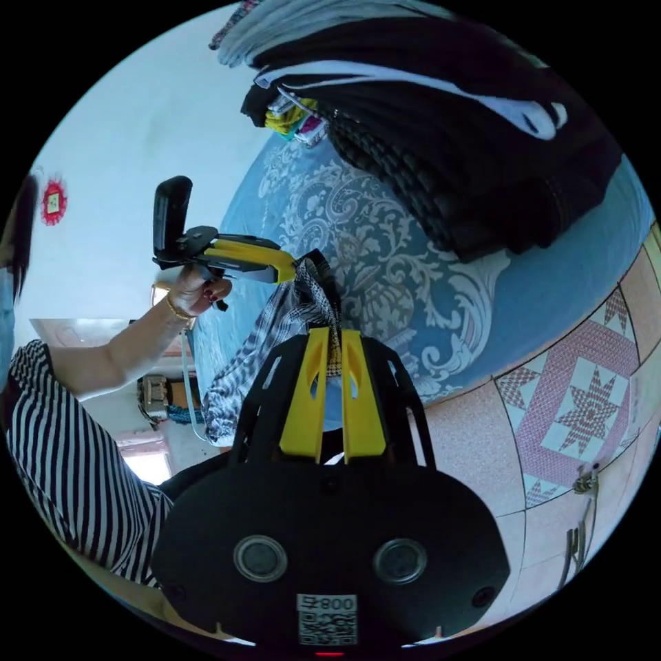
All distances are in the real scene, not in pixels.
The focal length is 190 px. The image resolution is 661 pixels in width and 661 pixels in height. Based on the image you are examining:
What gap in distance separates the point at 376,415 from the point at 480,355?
0.142 metres

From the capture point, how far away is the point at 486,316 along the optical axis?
0.435 feet

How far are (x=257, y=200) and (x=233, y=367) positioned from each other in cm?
52.0

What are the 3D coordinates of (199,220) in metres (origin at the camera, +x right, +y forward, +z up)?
(-0.633, 0.718, 0.566)

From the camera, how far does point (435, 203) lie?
11.1 centimetres

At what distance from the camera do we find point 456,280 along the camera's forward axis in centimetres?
14.9

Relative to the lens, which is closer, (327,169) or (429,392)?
(429,392)

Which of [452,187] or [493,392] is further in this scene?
[493,392]

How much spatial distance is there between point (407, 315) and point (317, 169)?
0.334m

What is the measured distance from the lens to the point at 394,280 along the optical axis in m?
0.196

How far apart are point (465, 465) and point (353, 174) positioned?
3.083 ft

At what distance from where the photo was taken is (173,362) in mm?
2088

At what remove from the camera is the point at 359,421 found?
6.7cm

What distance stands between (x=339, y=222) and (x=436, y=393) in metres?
0.258

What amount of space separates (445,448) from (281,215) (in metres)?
0.929

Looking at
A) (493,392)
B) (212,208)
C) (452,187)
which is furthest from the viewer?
(212,208)

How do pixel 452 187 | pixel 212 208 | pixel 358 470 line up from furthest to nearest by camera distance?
1. pixel 212 208
2. pixel 452 187
3. pixel 358 470

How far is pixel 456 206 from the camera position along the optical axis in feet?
0.332

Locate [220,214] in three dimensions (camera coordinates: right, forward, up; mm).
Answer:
(-526, 743, 593)

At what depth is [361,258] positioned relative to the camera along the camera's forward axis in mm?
227

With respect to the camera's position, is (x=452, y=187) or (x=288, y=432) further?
(x=452, y=187)

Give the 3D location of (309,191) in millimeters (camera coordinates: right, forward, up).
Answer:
(-36, 300, 269)

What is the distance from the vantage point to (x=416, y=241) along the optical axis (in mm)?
176
